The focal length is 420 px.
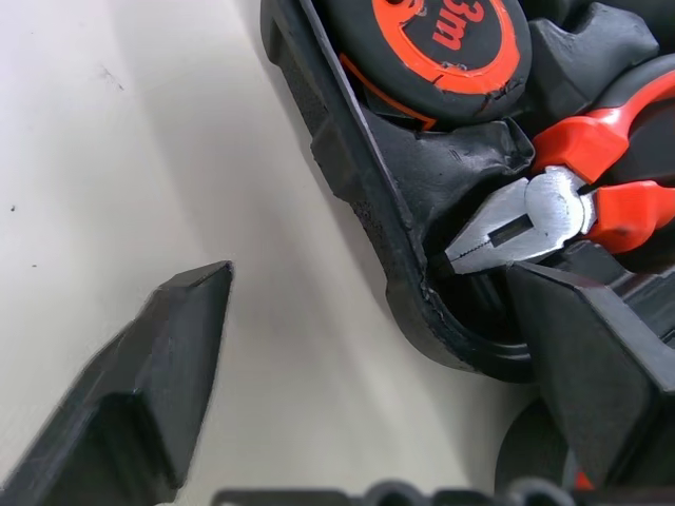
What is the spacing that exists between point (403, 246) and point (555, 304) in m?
0.033

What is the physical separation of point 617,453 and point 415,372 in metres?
0.058

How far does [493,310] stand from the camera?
0.352ft

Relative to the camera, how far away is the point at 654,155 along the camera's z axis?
0.411ft

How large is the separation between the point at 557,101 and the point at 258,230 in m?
0.097

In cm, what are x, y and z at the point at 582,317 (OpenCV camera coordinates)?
(4.3, 1.1, 7.3)

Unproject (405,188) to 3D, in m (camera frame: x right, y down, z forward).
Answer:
(0.017, -0.016, 0.103)

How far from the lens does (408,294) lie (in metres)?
0.096

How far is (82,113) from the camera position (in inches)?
4.34

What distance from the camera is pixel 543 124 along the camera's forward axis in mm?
128

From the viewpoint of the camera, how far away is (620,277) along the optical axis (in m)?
0.115

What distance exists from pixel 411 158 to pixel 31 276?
96 mm

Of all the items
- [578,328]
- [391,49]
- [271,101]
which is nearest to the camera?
[578,328]

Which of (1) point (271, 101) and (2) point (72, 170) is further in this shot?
(1) point (271, 101)

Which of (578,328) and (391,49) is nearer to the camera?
(578,328)

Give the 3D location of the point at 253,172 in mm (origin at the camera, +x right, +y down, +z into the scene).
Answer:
(-24, -24, 119)

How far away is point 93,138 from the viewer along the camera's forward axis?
0.109 m

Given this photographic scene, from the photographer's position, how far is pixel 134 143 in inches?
4.41

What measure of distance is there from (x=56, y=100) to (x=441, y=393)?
0.133 metres

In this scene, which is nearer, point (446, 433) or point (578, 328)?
point (578, 328)

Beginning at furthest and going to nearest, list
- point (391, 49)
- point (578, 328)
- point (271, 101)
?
1. point (271, 101)
2. point (391, 49)
3. point (578, 328)

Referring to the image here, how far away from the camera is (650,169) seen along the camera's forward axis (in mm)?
124

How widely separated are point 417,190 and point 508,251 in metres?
0.028
